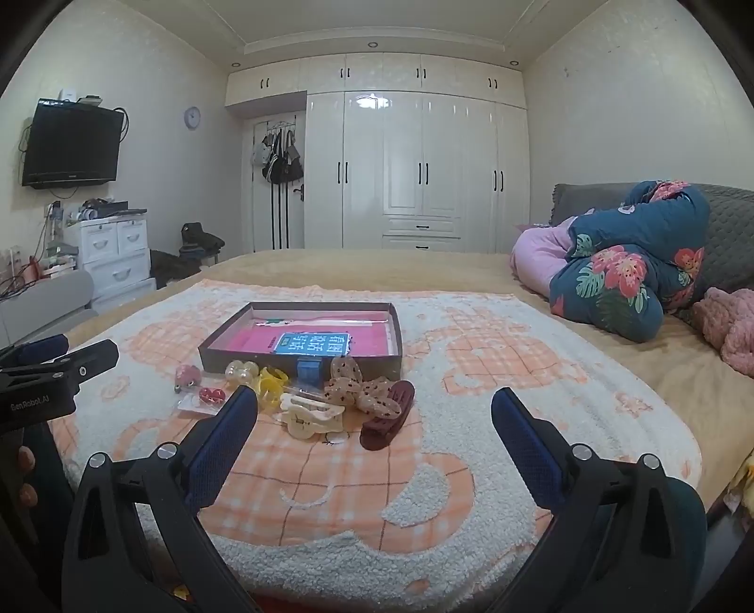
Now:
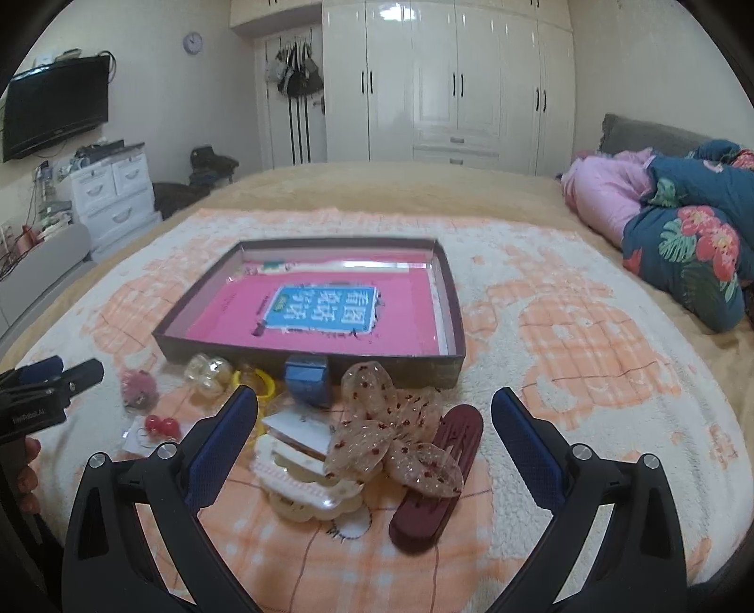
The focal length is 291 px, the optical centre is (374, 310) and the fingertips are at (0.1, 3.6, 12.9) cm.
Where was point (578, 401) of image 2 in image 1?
[484, 383]
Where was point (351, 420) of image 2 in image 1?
[336, 380]
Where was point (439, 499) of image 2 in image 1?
[388, 419]
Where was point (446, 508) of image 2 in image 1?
[392, 424]
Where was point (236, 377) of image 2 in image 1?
[262, 372]
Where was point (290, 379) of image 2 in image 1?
[300, 367]
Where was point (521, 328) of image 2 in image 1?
[447, 351]
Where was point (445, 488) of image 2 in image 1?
[390, 412]
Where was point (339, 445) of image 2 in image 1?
[329, 389]
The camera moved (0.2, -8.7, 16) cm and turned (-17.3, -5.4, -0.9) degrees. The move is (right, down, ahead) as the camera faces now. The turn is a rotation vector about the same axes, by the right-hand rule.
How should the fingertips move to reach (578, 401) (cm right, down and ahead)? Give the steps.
Match in image 1: (484, 383)
Lens distortion: too large to triangulate
Depth ≈ 19.9 cm
Right of the camera ≈ 18.0 cm
Down from the camera ≈ 8.0 cm
Offset = (right, down, depth) − fingertips = (18.0, 8.0, 19.9) − (0.1, 3.6, 12.9) = (17.9, 4.4, 7.0) cm
Between the fingers? no
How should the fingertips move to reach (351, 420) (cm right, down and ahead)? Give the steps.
Match in image 1: (336, 380)
Lens distortion: small
Corrected for the turn = (336, 380) rotated by (17.3, 5.4, 0.9) degrees = (364, 290)
Disparity in y = 290 − 420 = -130 px
Pixels from centre = 290 − 310 = -20 px
Depth = (focal length × move down − pixels from centre × move ahead) / disparity = (291 × (-8.7) − (-20) × 16) / (-130) = (-2531.7 − (-320)) / (-130) = -2211.7 / (-130) = 17.0 cm
Right of the camera ≈ -1.4 cm
Down from the camera ≈ 6.8 cm
Offset = (right, down, depth) − fingertips = (-1.4, 6.8, 17.0) − (0.1, 3.6, 12.9) = (-1.5, 3.2, 4.1) cm
Between the fingers? no
